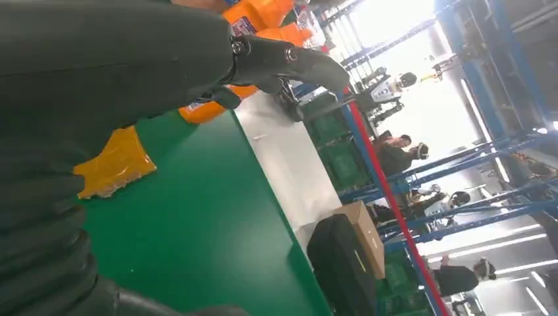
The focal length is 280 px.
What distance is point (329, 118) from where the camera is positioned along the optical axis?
2.287m

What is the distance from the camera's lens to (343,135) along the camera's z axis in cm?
227.7

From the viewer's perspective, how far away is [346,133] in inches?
89.70

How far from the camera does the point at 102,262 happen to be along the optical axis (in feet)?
1.031

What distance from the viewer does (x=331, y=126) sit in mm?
2286

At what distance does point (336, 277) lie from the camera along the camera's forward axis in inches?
28.61

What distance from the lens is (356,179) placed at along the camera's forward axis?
227.9cm
